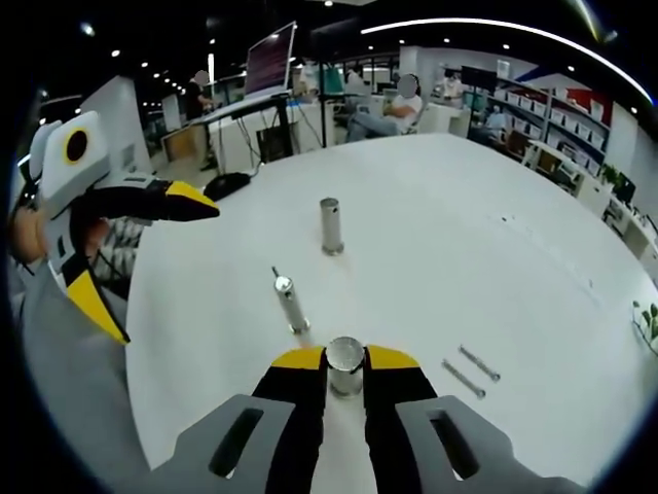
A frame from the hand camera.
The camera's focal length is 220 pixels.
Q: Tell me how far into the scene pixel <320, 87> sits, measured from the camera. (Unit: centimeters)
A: 140.8
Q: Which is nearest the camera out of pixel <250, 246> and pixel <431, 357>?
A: pixel <431, 357>
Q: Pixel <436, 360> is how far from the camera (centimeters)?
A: 15.4
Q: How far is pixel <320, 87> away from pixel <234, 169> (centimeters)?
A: 103.8
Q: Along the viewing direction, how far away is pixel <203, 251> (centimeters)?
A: 26.5
